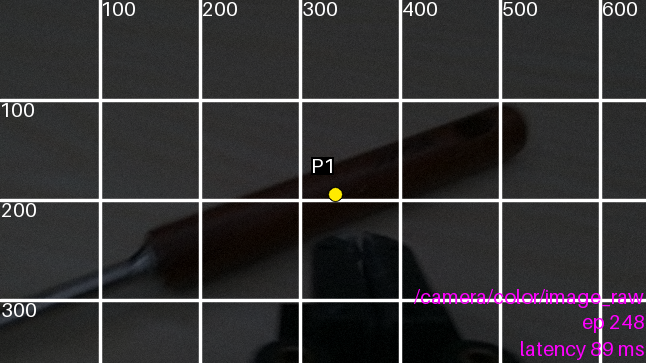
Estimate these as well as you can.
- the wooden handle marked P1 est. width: 1.7 cm.
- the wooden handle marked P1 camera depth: 14.8 cm.
